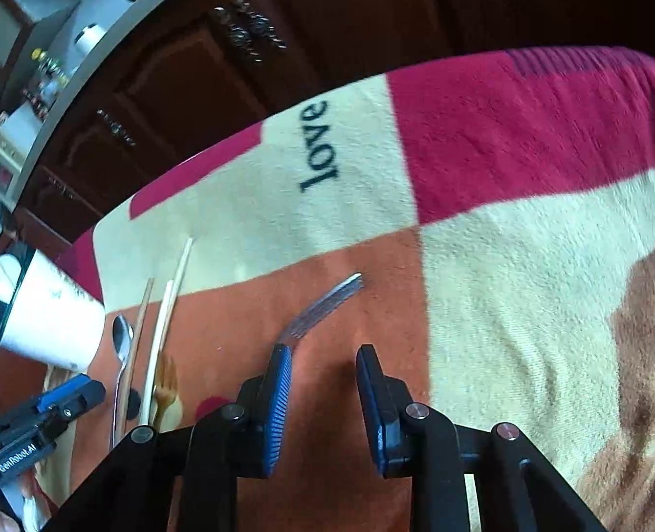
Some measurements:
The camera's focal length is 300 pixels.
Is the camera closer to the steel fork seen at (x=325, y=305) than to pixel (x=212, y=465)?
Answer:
No.
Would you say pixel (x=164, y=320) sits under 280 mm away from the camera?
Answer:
Yes.
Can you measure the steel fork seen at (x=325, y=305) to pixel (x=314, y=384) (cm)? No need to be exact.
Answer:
Roughly 4 cm.
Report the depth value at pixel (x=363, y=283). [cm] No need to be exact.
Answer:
Roughly 15 cm.
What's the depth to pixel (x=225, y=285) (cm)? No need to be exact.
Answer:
Roughly 20 cm.
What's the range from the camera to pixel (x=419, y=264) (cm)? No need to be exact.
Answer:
Roughly 14 cm.
